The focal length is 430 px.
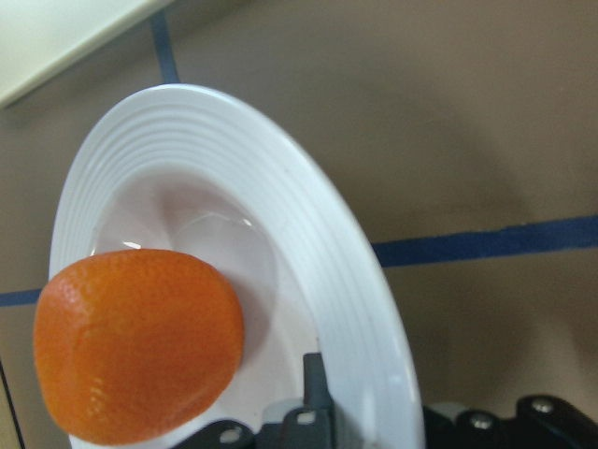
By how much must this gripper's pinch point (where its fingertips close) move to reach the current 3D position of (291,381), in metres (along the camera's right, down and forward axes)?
(-0.015, 0.002, 0.006)

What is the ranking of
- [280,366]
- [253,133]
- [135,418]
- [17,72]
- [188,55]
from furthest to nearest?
[17,72] > [188,55] > [280,366] > [135,418] > [253,133]

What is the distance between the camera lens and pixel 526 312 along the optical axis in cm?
14.8

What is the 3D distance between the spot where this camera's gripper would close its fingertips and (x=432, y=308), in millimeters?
45

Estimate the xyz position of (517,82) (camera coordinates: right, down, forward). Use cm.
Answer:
(7.0, -4.6, 14.0)

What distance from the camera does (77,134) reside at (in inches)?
9.83

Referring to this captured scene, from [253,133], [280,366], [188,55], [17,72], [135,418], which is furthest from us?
[17,72]

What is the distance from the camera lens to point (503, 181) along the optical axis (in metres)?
0.146

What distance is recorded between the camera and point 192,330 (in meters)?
0.151

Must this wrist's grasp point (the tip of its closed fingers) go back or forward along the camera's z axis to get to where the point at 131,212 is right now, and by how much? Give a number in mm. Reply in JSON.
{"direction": "forward", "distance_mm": 20}

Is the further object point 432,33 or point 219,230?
point 219,230

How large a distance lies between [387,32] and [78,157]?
0.438ft

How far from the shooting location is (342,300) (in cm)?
10.8

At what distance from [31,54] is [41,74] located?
0.015 m

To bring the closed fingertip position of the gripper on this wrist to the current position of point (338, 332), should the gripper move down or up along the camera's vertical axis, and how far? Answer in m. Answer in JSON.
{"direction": "up", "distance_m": 0.030}

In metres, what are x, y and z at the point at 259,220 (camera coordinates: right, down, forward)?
(-0.012, -0.001, 0.124)

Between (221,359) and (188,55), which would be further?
(188,55)

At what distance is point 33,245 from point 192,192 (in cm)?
19.5

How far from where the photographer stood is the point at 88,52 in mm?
229

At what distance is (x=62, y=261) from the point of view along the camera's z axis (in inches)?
8.38

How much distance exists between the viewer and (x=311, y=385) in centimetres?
13.2

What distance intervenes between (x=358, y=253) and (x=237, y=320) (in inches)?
3.15

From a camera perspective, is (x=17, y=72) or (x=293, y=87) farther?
(x=17, y=72)

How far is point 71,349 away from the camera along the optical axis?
0.137 m

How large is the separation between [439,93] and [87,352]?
144 millimetres

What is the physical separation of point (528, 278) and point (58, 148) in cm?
25.8

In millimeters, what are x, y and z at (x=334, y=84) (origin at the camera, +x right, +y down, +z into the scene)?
(13, -54, 169)
